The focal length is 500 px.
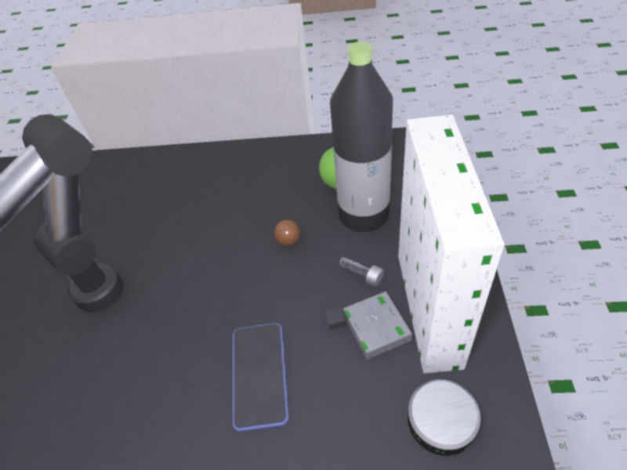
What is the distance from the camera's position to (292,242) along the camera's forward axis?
81.6 cm

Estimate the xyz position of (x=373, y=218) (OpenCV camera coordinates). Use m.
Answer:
(0.098, -0.028, 0.816)

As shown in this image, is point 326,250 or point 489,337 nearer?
point 489,337

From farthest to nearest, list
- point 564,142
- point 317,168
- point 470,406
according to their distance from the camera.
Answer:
point 564,142 > point 317,168 > point 470,406

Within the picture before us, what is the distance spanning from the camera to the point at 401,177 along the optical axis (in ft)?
3.00

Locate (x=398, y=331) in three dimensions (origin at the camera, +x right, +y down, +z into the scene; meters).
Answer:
(0.118, 0.135, 0.691)

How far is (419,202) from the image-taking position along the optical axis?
56.8 centimetres

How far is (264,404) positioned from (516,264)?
1.46 m

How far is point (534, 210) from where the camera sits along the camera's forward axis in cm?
201.6

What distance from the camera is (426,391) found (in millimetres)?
619

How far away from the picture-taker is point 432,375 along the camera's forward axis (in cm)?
66.7

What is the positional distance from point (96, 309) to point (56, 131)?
299 millimetres

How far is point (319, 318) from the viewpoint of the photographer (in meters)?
0.74

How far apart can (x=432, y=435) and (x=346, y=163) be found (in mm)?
383

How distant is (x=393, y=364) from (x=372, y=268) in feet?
0.48

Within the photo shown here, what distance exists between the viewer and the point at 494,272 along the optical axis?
497mm

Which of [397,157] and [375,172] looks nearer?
[375,172]
